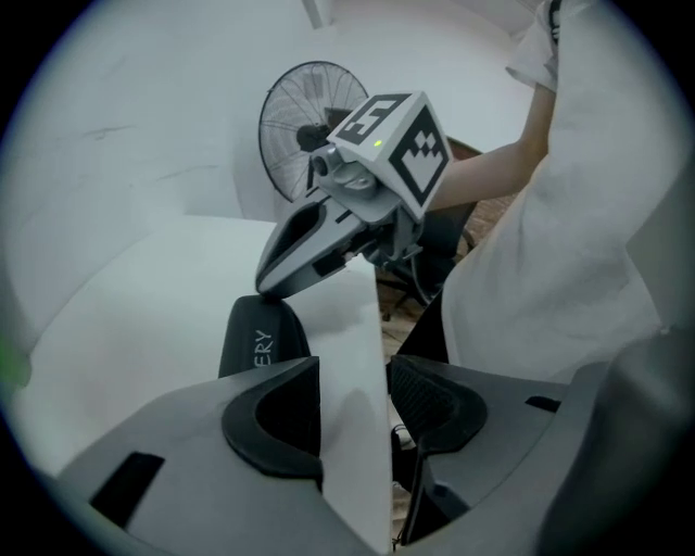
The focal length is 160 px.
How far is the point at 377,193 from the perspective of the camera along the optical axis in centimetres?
10.6

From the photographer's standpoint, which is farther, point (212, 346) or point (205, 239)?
point (205, 239)

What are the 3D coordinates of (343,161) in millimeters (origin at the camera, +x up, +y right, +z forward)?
(92, -6, 114)

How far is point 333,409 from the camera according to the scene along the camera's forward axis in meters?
0.119

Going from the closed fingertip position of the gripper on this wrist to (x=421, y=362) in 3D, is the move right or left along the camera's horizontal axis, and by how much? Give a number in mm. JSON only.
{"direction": "right", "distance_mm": 31}

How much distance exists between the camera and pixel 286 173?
67.8 cm

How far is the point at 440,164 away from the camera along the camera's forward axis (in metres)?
0.100

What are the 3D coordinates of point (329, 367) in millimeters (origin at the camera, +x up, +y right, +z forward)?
(-90, -22, 151)

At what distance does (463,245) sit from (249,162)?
6.155 ft

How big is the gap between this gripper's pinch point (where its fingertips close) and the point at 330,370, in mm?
62

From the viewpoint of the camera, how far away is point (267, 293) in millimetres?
124

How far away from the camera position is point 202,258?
241 mm

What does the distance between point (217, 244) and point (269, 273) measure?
273mm

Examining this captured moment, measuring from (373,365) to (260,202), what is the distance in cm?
98.0

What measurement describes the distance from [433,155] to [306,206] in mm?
112

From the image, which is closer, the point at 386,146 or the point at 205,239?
the point at 386,146

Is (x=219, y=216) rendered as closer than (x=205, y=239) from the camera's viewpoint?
No

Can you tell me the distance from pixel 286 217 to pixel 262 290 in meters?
0.074

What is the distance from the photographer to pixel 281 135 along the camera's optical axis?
0.562 metres

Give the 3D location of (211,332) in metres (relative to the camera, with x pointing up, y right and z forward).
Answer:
(-0.064, -0.160, 0.148)

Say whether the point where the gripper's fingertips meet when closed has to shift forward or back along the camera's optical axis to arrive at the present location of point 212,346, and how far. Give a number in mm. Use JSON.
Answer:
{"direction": "forward", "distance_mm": 27}

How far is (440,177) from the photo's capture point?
106 millimetres

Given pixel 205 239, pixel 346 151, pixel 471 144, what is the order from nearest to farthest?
pixel 346 151
pixel 205 239
pixel 471 144

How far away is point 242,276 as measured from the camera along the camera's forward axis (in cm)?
23.1

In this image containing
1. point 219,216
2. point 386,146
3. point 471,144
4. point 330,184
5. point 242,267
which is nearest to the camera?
point 386,146

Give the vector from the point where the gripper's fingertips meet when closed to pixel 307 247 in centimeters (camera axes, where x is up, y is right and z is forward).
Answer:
(7.6, -4.0, 0.8)

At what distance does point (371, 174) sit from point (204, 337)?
22.9cm
